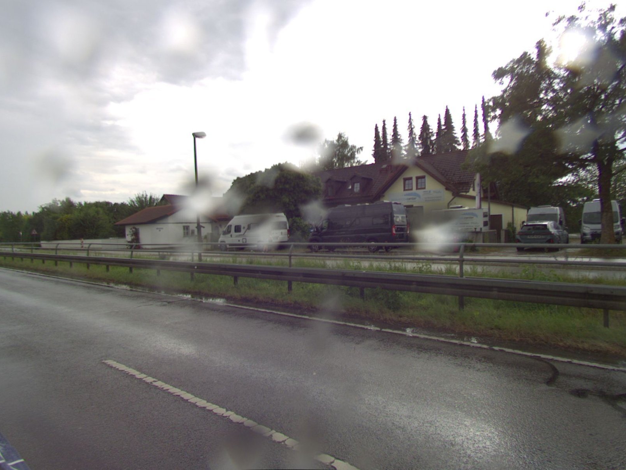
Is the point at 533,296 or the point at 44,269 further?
the point at 44,269

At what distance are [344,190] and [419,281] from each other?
32790 mm

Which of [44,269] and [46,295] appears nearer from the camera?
[46,295]

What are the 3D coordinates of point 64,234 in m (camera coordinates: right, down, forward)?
(-31.09, -0.09, 47.37)

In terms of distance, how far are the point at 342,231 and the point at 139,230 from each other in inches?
1096

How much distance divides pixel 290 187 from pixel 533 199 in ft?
97.3

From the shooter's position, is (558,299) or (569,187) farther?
(569,187)

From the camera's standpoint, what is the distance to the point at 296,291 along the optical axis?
367 inches

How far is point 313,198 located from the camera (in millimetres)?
32224

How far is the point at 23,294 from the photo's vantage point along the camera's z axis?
10549mm

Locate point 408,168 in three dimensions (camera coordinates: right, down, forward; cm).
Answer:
(825, -561, 3440)

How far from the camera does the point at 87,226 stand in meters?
45.0

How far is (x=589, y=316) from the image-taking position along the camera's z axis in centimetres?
681

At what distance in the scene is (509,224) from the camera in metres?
29.9

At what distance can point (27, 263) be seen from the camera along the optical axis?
22.7 meters

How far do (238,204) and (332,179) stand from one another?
11.3 meters

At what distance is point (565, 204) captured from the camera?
45.7 m

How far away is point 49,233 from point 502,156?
5225cm

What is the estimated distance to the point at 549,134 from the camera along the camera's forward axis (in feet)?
53.8

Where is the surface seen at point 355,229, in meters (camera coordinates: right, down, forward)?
(2.42, -0.32, 22.78)

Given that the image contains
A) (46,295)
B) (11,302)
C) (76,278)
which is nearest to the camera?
(11,302)

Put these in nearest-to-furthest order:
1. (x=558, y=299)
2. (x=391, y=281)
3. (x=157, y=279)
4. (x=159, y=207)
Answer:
(x=558, y=299) < (x=391, y=281) < (x=157, y=279) < (x=159, y=207)

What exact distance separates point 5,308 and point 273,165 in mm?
25039
